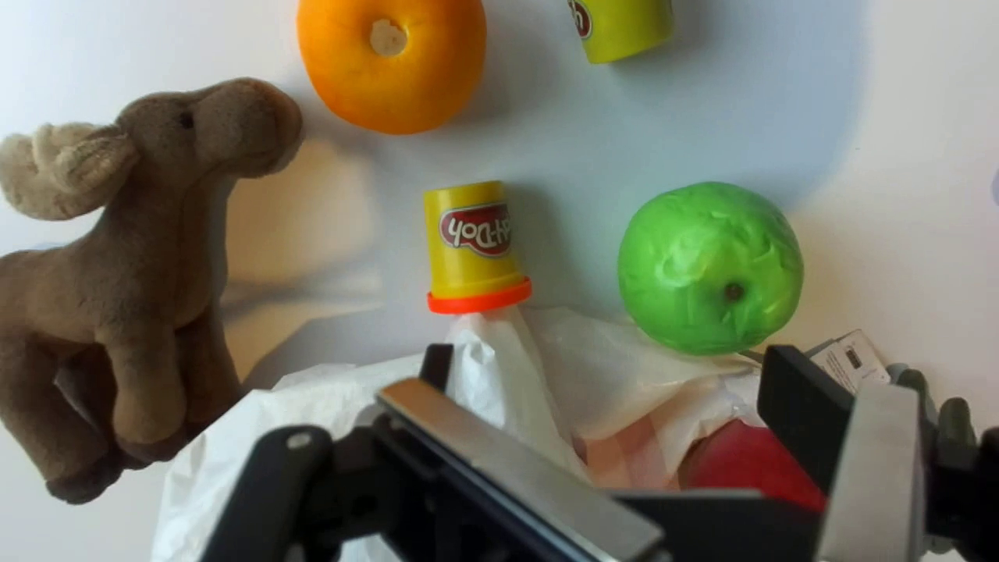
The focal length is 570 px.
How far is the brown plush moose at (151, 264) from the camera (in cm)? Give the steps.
True size: about 17.5 cm
Edges: (151, 94), (151, 463)
Apparent size = 463 - 94 = 369 px
Depth = focal length * true size / apparent size = 570 * 17.5 / 369 = 27.0 cm
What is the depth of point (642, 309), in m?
0.242
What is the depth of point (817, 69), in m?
0.274
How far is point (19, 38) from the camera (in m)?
0.270
